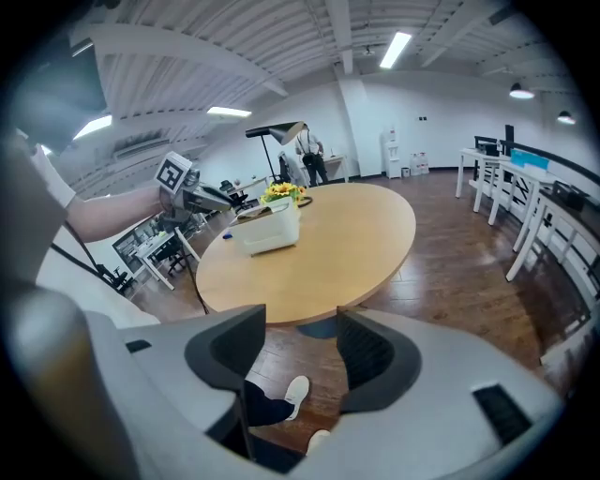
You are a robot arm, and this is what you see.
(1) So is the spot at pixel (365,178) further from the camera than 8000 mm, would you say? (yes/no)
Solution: no
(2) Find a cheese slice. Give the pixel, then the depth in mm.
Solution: not visible
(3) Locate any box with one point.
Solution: (266,229)
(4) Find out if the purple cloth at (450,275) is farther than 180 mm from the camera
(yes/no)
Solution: no purple cloth in this image
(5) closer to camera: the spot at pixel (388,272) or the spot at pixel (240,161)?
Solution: the spot at pixel (388,272)
